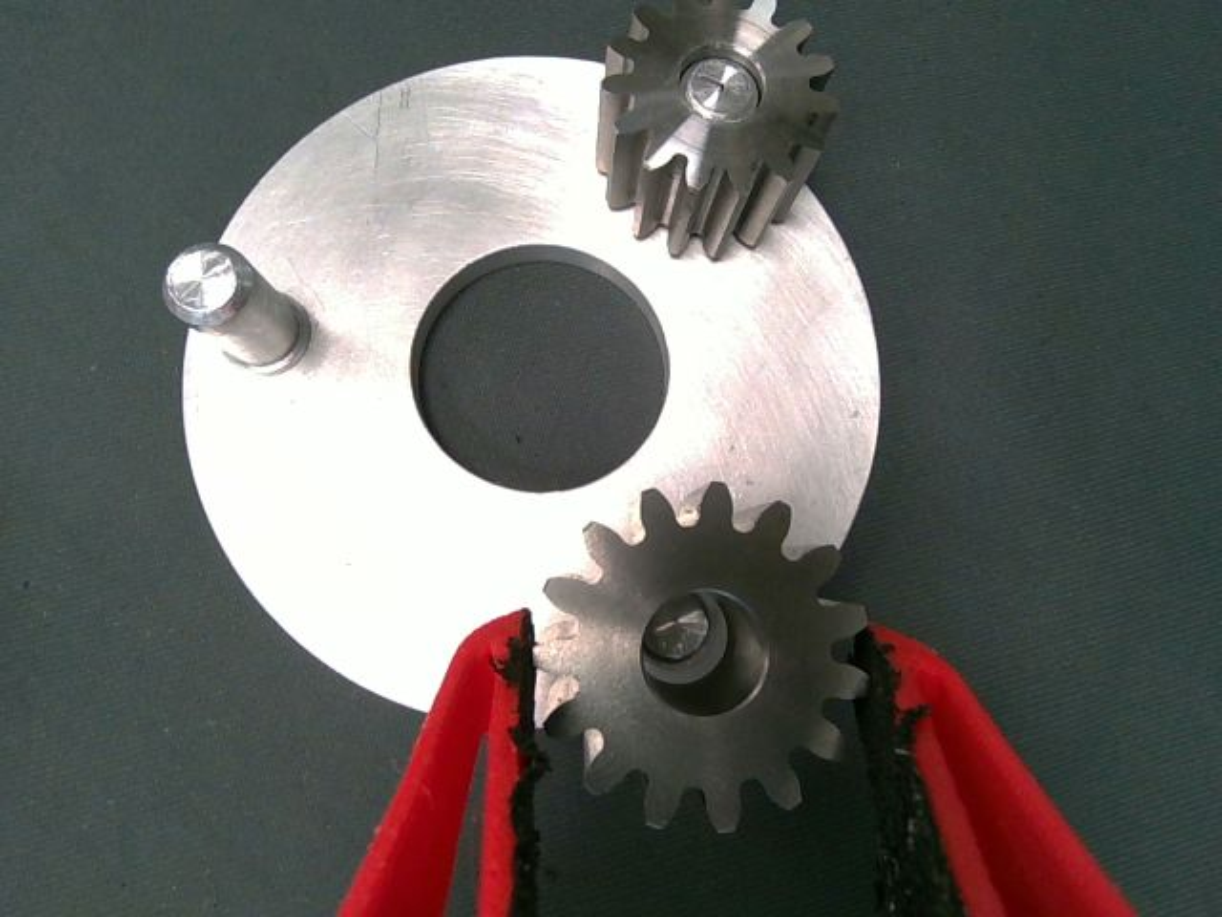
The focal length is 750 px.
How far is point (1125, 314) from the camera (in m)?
0.16
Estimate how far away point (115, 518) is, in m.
0.14
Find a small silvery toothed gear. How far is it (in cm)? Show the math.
Pixel: (718, 113)
Opposite edges: (600, 129), (827, 129)
Size in pixels = 827 - 600 = 227 px
Physical size ≈ 3.9 cm
Distance from the camera = focal length · physical size / size in pixels = 750 · 3.9 / 227 = 12.9 cm
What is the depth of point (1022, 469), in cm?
15.6
